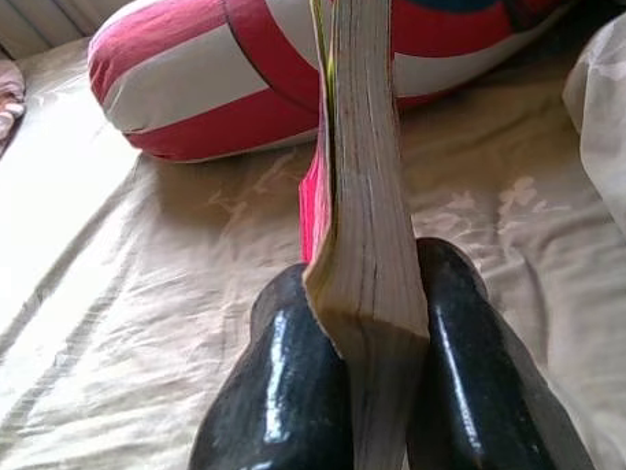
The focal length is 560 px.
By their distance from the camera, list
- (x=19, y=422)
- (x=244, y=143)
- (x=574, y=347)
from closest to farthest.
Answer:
(x=574, y=347)
(x=19, y=422)
(x=244, y=143)

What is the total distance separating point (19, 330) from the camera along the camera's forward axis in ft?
2.113

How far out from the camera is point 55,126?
1.032 m

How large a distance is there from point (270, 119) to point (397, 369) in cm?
58.6

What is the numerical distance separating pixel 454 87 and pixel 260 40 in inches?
8.46

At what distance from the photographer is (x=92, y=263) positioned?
69.0cm

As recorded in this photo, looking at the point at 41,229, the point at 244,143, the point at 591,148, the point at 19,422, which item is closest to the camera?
the point at 591,148

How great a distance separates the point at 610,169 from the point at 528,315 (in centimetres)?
13.4

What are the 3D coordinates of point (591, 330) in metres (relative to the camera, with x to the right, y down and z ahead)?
(0.205, 0.071, 0.387)

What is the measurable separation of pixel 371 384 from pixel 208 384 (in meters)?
0.443

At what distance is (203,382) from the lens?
1.601 ft

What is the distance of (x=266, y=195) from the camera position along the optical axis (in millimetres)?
653

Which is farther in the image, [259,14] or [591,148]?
[259,14]

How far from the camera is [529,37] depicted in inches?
22.73

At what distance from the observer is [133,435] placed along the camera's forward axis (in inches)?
18.72

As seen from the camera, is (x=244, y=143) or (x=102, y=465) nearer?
(x=102, y=465)

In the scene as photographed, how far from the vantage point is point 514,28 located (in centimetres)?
55.3

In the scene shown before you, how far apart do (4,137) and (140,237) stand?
1.734 ft

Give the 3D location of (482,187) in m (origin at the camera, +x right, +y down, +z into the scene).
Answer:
(0.166, -0.047, 0.530)

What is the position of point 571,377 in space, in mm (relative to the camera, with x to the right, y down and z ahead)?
(183, 101, 370)

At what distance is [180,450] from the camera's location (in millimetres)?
445

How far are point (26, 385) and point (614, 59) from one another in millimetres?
634
